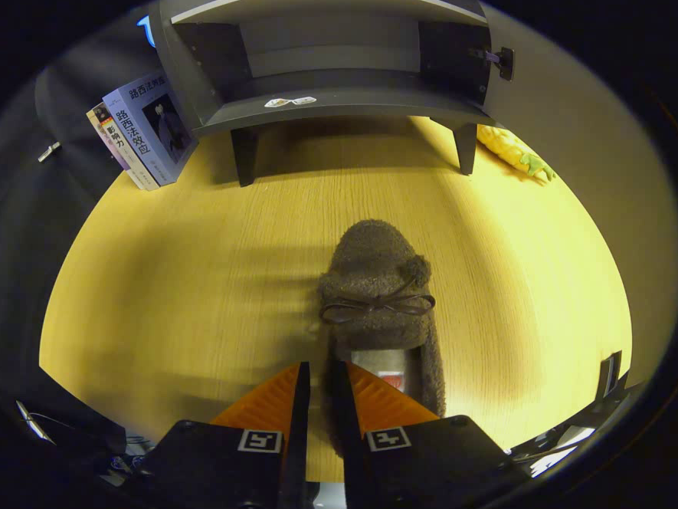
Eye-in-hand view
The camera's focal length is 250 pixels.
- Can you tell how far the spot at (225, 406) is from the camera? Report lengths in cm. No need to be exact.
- about 18 centimetres
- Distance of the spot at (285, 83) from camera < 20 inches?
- yes
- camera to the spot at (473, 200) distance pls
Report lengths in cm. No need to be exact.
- about 33 centimetres
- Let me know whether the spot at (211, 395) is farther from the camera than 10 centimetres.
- yes
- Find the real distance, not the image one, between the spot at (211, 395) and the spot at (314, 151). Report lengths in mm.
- about 419 millimetres
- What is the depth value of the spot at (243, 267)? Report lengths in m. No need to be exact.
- about 0.27 metres
